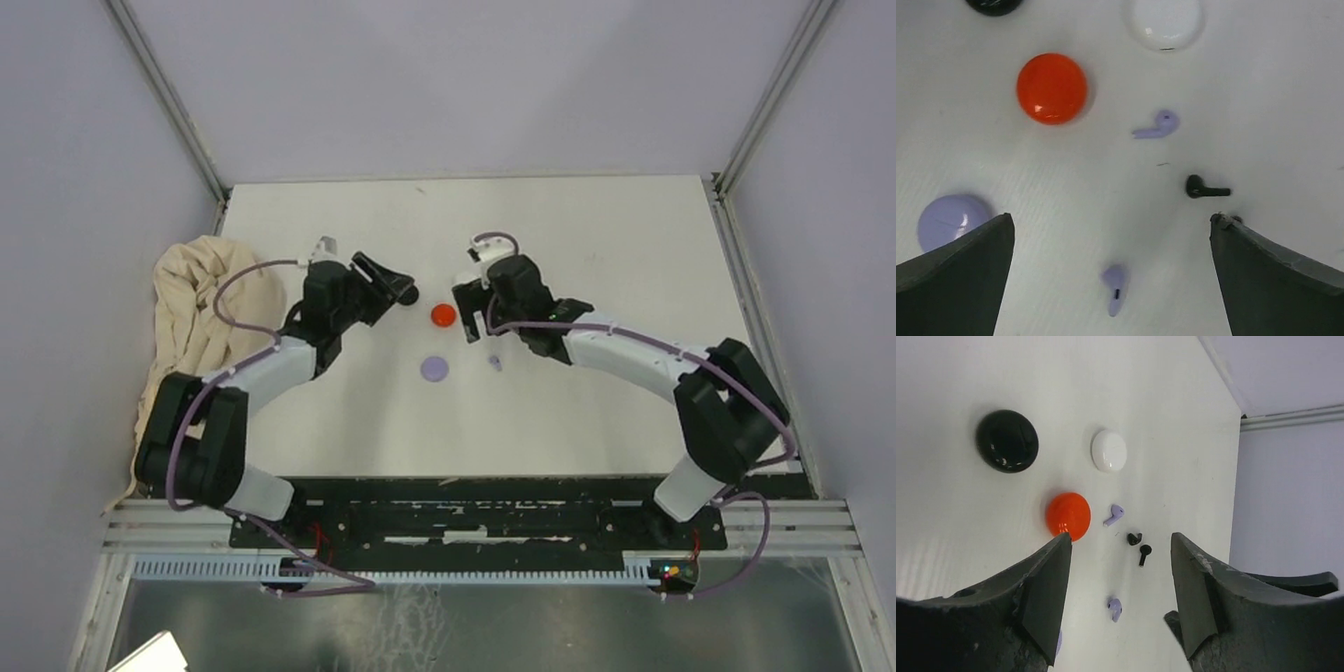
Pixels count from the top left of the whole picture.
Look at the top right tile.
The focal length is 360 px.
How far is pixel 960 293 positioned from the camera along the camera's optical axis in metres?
0.096

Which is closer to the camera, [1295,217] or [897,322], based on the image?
[897,322]

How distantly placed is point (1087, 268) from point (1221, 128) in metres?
0.137

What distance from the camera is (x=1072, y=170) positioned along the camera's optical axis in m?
0.256

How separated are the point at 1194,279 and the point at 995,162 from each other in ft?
0.537

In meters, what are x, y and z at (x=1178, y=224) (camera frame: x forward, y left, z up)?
(0.252, -0.041, -0.040)

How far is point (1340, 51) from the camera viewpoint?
0.257 m

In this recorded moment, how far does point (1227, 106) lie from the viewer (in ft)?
0.841

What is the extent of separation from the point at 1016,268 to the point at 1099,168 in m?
0.093

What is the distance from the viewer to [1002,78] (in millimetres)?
262

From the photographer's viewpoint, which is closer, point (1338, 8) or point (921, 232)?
point (921, 232)

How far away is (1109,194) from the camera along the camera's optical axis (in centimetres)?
25.4

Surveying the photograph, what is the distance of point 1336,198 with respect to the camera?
25.0 cm

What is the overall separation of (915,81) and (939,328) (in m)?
0.233

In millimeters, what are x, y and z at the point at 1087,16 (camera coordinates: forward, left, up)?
(264, 23, 110)

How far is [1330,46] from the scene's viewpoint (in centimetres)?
25.7
